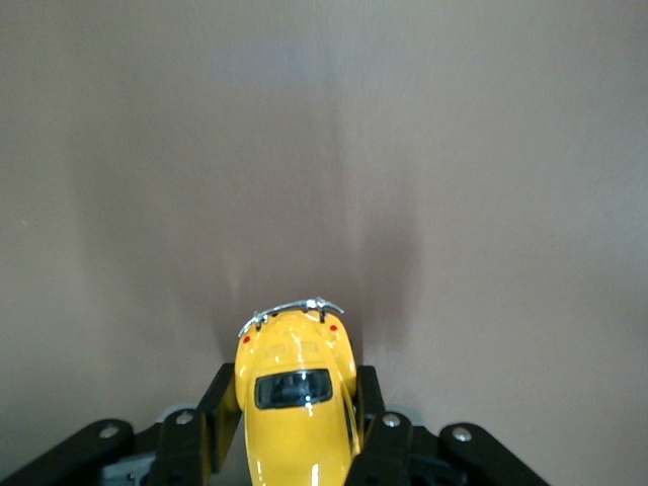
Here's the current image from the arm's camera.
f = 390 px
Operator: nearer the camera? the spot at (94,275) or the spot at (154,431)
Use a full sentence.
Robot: The spot at (94,275) and the spot at (154,431) differ in depth, and the closer of them is the spot at (154,431).
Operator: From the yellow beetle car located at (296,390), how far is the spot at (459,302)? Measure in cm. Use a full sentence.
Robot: The distance separating the yellow beetle car located at (296,390) and the spot at (459,302) is roughly 8cm.
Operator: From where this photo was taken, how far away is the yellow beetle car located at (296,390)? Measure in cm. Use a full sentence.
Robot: The image puts the yellow beetle car located at (296,390) at a depth of 13cm.
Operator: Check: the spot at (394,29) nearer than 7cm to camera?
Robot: no
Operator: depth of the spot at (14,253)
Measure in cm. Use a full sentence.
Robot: Measured from the camera, the spot at (14,253) is 16cm away.
